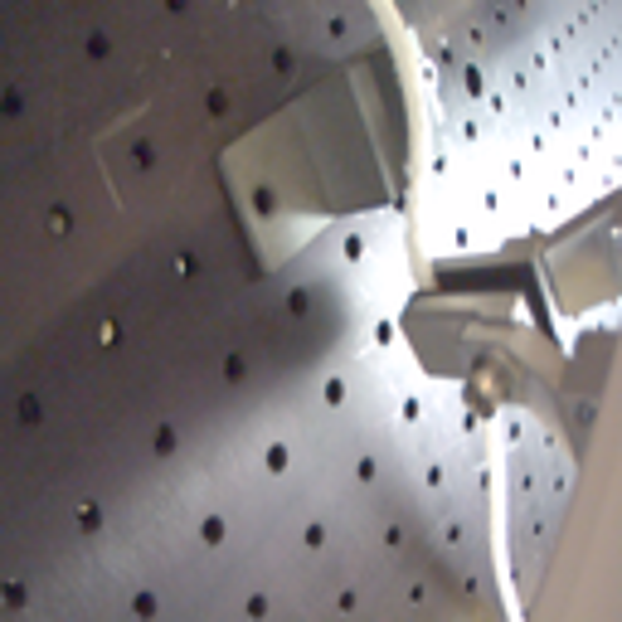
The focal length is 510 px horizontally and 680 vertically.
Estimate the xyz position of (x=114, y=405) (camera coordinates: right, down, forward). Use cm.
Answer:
(-5.0, 1.7, 11.9)

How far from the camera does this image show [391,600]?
0.17m

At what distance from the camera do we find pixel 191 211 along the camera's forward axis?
13.0 cm

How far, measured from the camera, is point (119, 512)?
0.12 meters

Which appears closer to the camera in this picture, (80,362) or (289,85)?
(80,362)

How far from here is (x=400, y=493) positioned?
0.17 metres

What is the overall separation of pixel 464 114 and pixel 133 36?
130mm

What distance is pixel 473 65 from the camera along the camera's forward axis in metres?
0.20

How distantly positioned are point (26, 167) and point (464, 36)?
0.17 meters

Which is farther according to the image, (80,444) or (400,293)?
(400,293)

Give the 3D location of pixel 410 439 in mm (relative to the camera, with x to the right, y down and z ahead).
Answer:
(34, 33, 177)

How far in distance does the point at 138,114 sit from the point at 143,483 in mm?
71

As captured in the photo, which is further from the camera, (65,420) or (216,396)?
(216,396)

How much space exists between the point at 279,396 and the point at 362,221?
5.0 cm

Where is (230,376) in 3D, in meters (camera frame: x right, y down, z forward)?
(-0.024, 0.013, 0.145)

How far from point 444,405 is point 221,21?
127 mm

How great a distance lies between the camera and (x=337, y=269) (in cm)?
15.8

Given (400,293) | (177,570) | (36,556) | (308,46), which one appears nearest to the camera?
(36,556)

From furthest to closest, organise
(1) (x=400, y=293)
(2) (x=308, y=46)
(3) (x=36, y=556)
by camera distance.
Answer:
(1) (x=400, y=293) > (2) (x=308, y=46) > (3) (x=36, y=556)

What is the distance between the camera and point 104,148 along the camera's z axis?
4.58 inches

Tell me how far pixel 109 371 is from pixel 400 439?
0.10m

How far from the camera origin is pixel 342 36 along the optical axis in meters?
0.16

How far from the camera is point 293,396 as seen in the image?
0.490 feet
